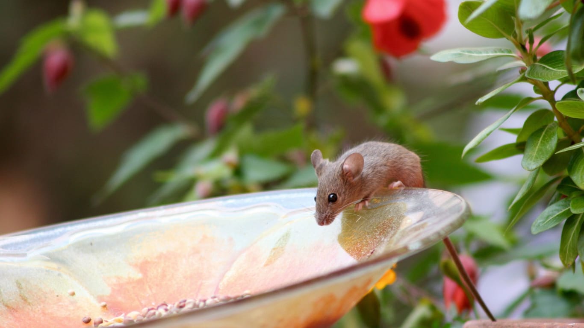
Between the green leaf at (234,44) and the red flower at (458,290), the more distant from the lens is the green leaf.
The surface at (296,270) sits 46.8 cm from the camera.
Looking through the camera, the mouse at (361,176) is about 50.0 cm away.
